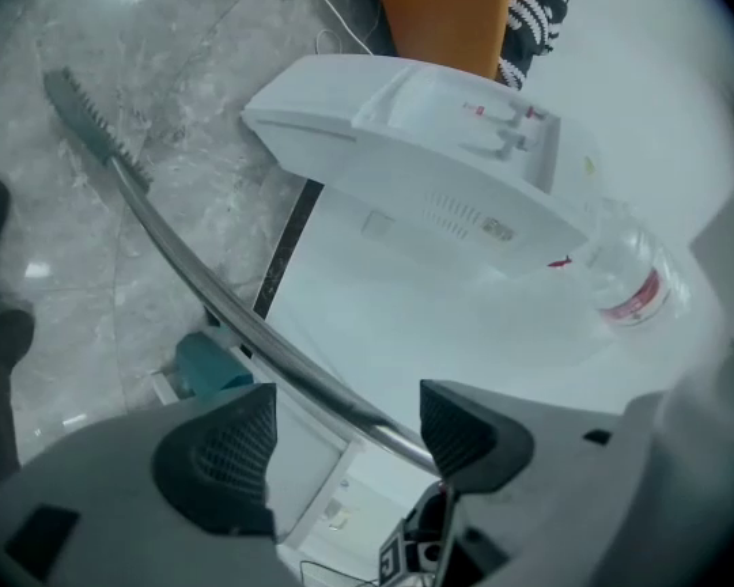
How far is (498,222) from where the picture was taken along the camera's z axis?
34.0cm

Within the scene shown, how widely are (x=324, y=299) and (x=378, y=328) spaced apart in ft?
0.821

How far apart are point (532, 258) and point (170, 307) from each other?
1057 millimetres

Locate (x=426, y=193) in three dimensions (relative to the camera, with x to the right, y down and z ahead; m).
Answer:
(0.126, -0.207, 0.393)

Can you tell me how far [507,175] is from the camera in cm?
25.3

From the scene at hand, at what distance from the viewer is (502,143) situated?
10.76 inches

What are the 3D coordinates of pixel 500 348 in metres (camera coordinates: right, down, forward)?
(0.472, 0.198, 0.655)

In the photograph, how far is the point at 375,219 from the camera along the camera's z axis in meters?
0.731

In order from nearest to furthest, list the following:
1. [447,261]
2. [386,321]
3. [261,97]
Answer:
[261,97] → [447,261] → [386,321]

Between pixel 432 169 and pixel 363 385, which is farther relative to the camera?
pixel 363 385

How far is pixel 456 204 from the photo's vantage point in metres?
0.372

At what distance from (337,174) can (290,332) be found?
70.2 cm

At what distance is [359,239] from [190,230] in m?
0.583

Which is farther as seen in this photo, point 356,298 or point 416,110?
point 356,298

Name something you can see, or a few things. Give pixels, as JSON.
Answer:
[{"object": "thin metal handle", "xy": [212, 298]}]

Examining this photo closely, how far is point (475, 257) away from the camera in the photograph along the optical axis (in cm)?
65.0

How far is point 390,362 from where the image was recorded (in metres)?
0.777

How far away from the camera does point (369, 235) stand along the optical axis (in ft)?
2.447
